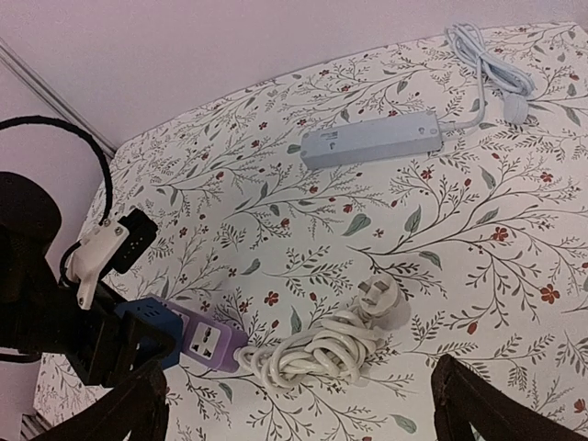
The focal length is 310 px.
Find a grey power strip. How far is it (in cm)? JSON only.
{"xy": [411, 133], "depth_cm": 32.5}
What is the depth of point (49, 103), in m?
0.60
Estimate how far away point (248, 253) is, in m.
0.38
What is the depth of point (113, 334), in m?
0.20
